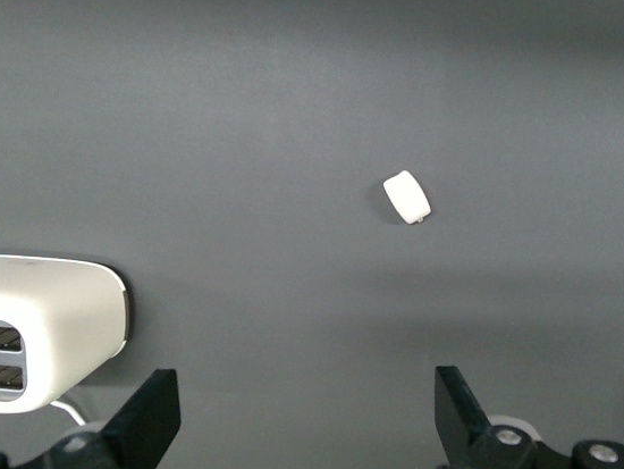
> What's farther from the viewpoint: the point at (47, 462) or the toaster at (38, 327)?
the toaster at (38, 327)
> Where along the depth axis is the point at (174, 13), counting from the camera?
54.2 centimetres
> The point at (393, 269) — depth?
56.7 centimetres
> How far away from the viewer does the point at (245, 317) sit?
59.7 centimetres
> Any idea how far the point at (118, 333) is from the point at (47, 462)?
52.1 centimetres
